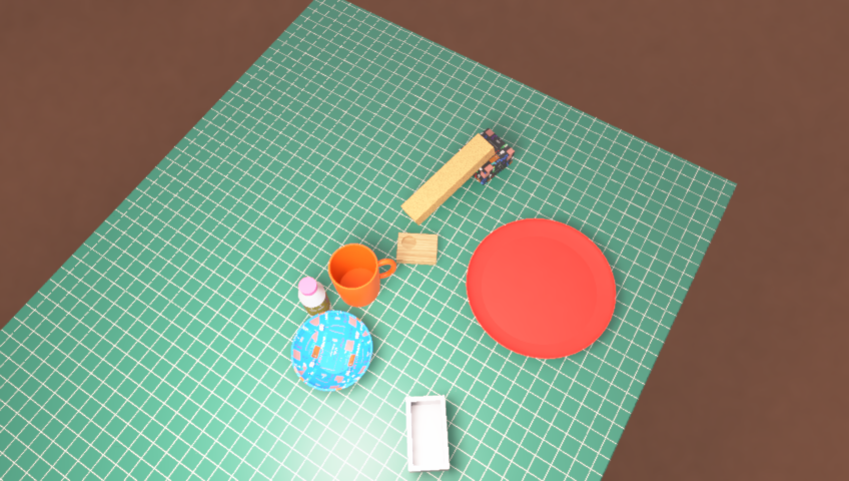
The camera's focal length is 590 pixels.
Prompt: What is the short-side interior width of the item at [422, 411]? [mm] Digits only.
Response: 51

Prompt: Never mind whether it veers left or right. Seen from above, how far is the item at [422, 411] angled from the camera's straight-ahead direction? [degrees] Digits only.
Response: 2

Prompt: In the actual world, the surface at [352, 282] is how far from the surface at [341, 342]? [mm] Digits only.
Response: 118

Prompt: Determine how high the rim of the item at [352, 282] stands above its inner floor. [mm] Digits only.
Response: 99

